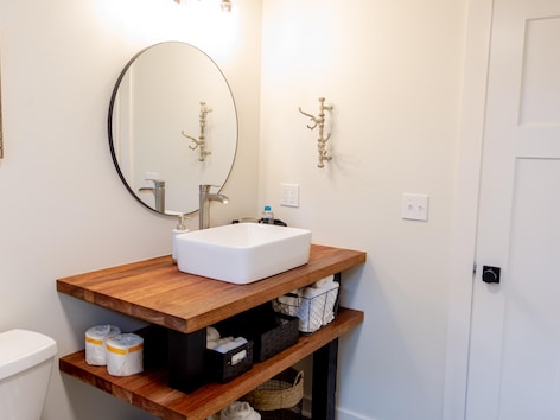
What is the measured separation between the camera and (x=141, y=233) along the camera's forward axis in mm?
2000

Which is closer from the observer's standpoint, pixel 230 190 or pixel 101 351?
pixel 101 351

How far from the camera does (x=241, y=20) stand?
7.82 ft

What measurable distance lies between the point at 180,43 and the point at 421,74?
1.06 meters

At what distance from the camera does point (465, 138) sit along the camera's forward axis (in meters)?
1.96

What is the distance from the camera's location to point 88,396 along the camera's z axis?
183cm

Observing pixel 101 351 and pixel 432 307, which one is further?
pixel 432 307

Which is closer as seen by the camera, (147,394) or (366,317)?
(147,394)

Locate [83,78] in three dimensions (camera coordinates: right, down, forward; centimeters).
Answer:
(-72, -48, 172)

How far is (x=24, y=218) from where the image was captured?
158 cm

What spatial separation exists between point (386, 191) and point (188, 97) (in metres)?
1.00

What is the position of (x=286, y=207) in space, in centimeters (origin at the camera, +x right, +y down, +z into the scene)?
(3, -2, 252)

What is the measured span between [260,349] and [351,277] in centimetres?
78

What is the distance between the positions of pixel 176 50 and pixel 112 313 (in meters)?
1.14

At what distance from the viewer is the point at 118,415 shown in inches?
76.7

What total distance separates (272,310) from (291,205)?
65cm

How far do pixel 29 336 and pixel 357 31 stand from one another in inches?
72.0

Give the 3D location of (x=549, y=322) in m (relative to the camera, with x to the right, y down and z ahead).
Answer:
(1.05, 0.44, 1.87)

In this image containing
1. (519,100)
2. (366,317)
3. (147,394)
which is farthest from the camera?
(366,317)

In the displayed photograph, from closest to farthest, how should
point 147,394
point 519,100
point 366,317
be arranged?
point 147,394 < point 519,100 < point 366,317

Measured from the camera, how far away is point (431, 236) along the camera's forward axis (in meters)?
2.08

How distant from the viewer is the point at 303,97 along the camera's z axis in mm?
2397

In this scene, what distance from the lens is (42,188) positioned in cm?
162
